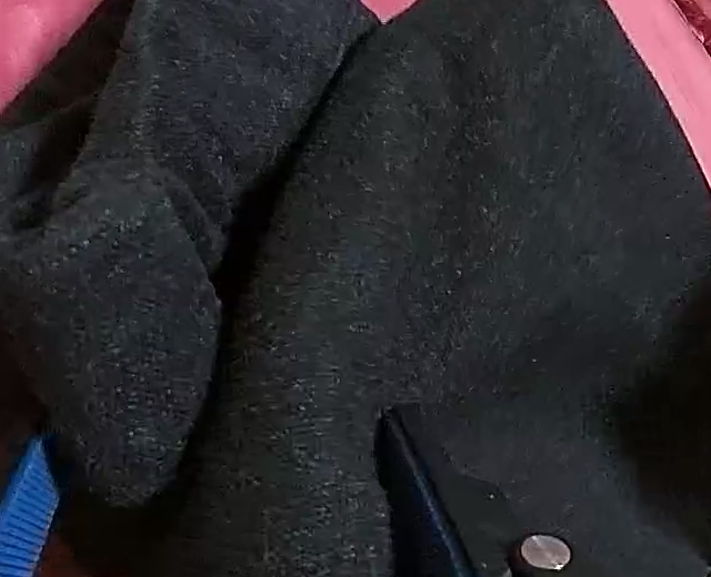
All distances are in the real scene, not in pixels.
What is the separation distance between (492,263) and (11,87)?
140 millimetres

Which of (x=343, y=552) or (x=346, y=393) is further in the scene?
(x=346, y=393)

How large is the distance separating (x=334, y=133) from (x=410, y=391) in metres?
0.057

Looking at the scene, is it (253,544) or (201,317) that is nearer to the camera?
(253,544)

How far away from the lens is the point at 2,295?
10.1cm

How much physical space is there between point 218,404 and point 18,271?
0.040 meters

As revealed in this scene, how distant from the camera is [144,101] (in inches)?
5.01

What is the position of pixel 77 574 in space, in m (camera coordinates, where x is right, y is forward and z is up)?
(-0.060, 0.134, -0.067)

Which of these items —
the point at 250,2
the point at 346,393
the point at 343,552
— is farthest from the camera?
the point at 250,2

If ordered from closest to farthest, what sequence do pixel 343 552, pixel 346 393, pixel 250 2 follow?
pixel 343 552 < pixel 346 393 < pixel 250 2

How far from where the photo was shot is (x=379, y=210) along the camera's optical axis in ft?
0.445

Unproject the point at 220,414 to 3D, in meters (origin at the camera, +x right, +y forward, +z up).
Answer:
(-0.022, 0.110, -0.021)

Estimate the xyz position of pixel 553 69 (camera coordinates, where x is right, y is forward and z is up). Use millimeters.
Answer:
(56, 174, 58)

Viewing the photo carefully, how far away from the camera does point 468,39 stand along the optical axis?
0.541 ft

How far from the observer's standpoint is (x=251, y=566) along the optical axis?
90 mm

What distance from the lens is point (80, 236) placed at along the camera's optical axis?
0.104 meters

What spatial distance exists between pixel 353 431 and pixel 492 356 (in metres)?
0.053

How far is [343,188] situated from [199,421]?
0.054 meters

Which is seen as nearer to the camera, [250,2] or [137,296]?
[137,296]

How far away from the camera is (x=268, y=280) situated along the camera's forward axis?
0.122m

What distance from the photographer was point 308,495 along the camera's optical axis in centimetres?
9.8

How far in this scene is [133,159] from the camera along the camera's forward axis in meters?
0.121

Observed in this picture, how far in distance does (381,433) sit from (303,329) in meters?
0.022
